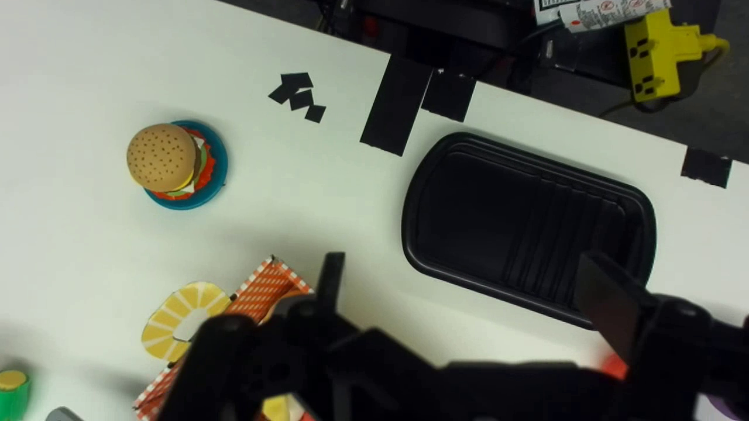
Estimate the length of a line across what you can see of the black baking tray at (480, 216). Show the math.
Physical size: about 25.9 cm
Opposite edges: (408, 189), (650, 271)
Apparent size = sqrt((650 - 408)^2 + (271 - 189)^2) = 256 px
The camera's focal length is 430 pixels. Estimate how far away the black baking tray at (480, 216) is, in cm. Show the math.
Depth = focal length * physical size / apparent size = 430 * 25.9 / 256 = 43.5 cm
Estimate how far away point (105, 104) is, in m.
0.49
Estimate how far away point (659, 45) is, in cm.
44.8
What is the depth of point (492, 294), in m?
0.44
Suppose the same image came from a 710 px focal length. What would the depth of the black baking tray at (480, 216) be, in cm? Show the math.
Depth = focal length * physical size / apparent size = 710 * 25.9 / 256 = 71.8 cm
